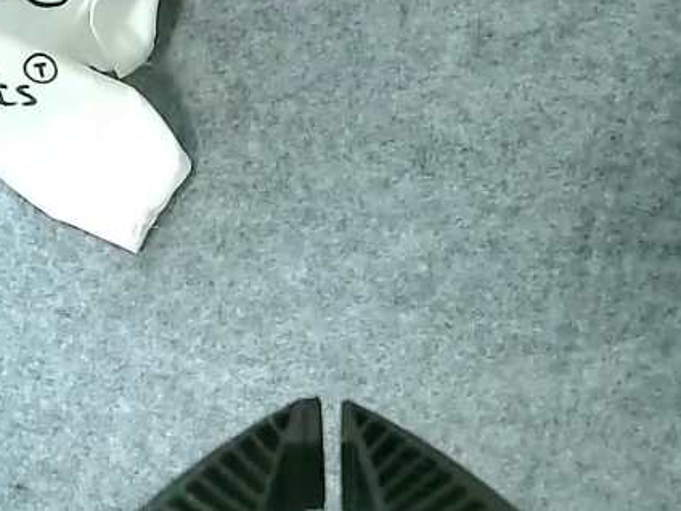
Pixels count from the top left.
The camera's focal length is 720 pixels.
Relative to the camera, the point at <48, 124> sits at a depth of 29.9 cm.
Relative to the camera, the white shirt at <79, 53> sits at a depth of 30.3 cm.
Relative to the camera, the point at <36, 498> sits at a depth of 32.4 cm.
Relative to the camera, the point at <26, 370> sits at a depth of 33.2 cm.
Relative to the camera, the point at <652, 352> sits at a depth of 25.2 cm.
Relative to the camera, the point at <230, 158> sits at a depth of 31.1 cm.
